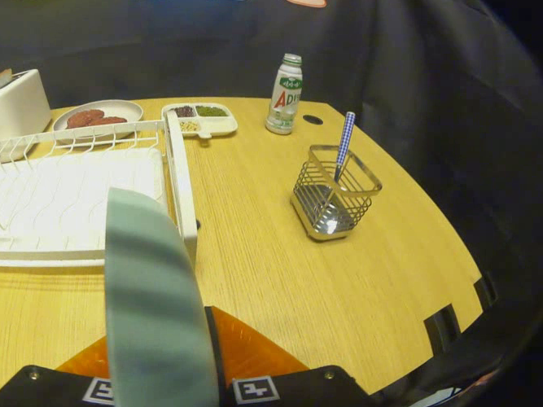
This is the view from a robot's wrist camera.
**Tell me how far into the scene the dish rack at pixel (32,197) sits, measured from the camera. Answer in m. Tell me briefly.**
0.269 m from the camera.

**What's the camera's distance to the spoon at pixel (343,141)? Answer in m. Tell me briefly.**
It's about 0.334 m away.

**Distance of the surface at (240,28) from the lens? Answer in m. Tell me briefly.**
The depth is 0.655 m.

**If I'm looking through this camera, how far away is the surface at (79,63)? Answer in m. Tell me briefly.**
Its depth is about 0.485 m.

